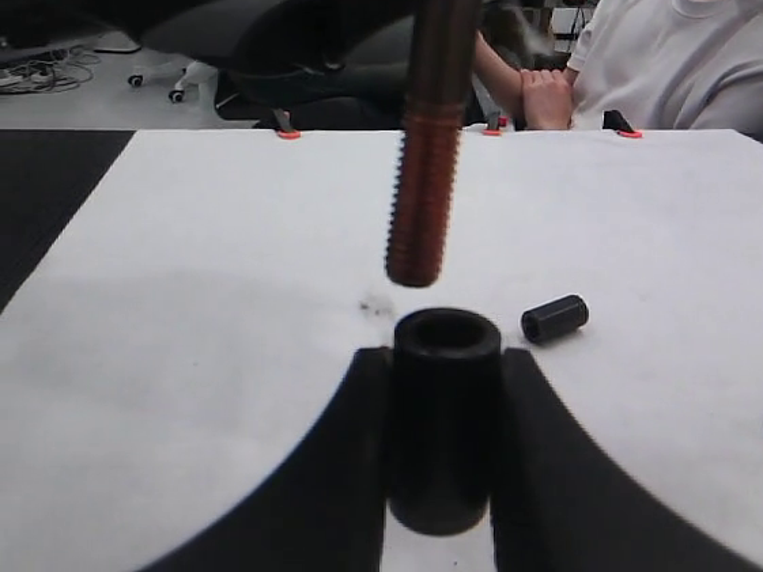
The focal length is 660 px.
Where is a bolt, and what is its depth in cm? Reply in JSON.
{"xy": [422, 212], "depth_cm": 9.1}
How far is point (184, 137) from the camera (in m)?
0.585
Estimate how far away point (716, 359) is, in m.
0.334
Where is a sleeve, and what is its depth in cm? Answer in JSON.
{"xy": [445, 423], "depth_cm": 10.1}
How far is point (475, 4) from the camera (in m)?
0.085
